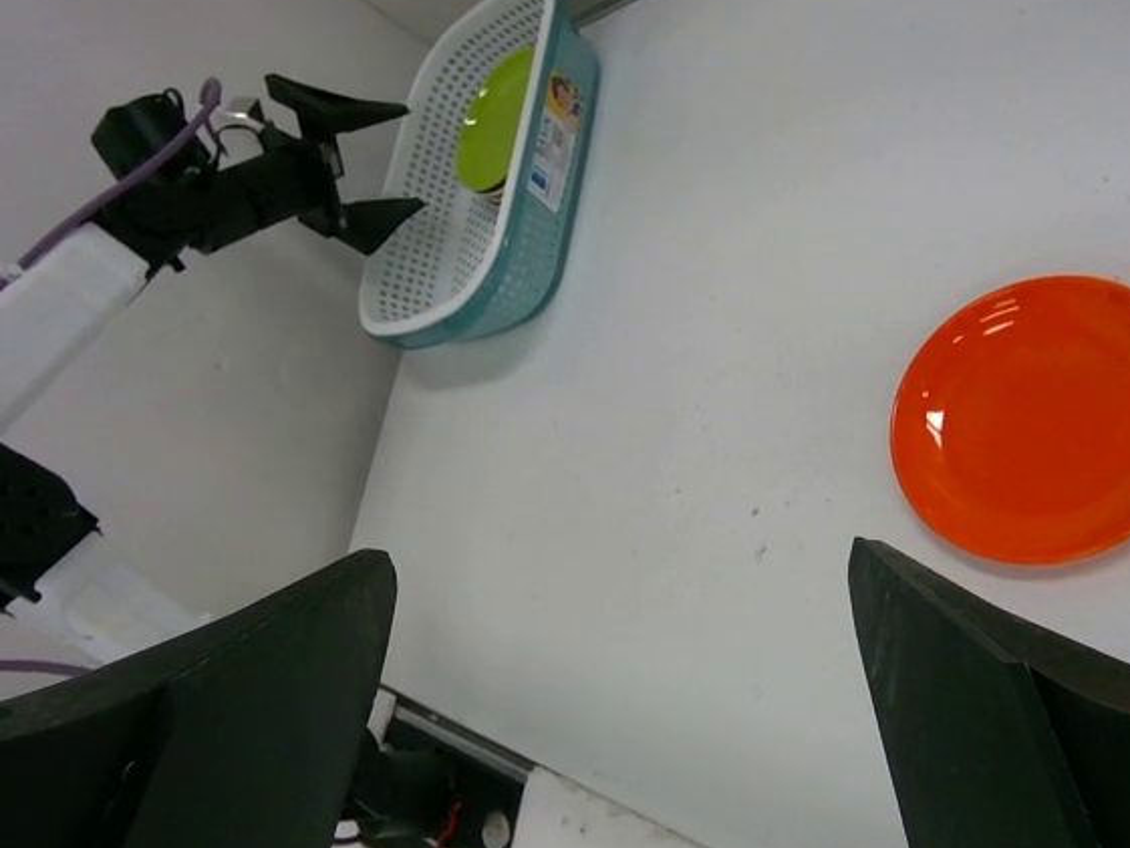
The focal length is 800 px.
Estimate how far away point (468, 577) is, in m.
0.702
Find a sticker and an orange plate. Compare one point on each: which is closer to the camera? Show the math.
Sticker: at (560, 115), depth: about 69.9 cm
Orange plate: at (1050, 421), depth: about 39.4 cm
Depths: 39.4 < 69.9
Closer to the camera: orange plate
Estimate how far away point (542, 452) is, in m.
0.674
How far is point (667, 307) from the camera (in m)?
0.615
